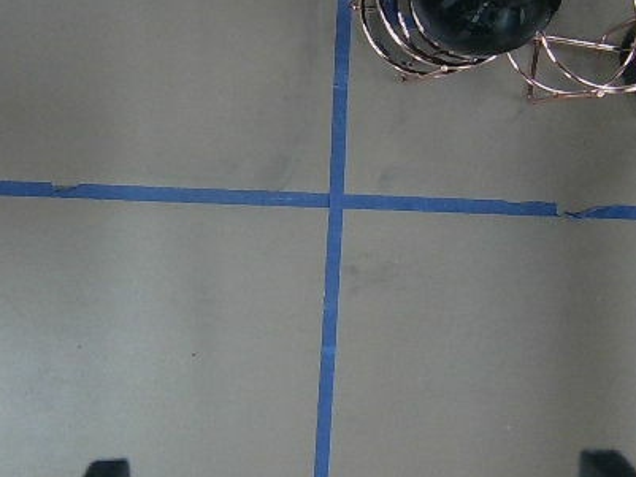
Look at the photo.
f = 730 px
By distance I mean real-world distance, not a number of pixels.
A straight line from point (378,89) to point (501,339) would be 19.4 cm long.
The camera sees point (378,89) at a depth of 48.9 cm.
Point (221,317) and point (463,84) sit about 22.8 cm from each other.
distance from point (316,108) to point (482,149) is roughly 11.7 cm
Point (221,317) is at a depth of 50.2 cm.
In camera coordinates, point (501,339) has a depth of 52.0 cm.
